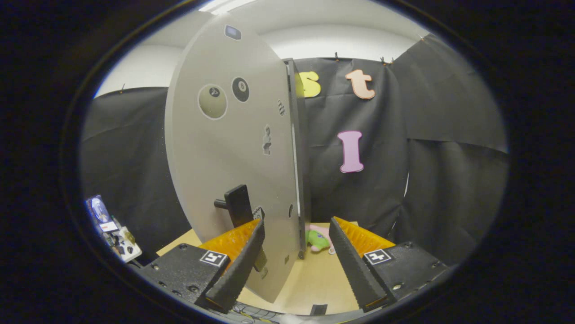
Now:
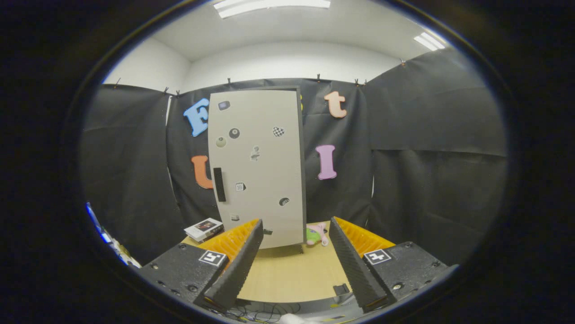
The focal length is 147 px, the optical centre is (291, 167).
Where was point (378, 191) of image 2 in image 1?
[412, 190]
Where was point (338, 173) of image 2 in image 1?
[365, 166]
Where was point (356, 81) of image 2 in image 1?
[381, 59]
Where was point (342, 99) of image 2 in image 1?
[368, 78]
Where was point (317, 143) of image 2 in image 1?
[340, 129]
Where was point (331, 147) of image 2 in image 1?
[357, 134]
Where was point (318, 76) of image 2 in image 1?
[336, 55]
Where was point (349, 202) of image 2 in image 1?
[377, 201]
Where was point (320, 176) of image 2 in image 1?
[342, 169]
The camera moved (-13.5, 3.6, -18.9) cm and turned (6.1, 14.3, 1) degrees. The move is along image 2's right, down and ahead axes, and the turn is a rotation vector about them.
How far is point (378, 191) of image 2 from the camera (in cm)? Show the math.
Match in image 1: (412, 190)
Lens distortion: too large to triangulate
Depth by eye ≈ 130.6 cm
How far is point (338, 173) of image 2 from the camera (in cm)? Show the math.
Match in image 1: (365, 166)
Lens distortion: too large to triangulate
Depth by eye ≈ 132.5 cm
